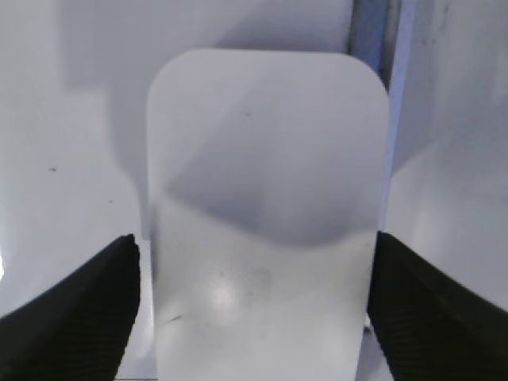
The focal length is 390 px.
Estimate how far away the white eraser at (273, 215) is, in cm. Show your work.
Actual span ≈ 6.1 cm
Opposite edges: (152, 215), (380, 215)
Span in the image = 380 − 152 = 228 px
Depth = focal length × actual span / span in the image = 390 × 6.1 / 228 = 10.4 cm
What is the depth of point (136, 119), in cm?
12.6
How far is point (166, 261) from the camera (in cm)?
10.8
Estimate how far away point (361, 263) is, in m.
0.110
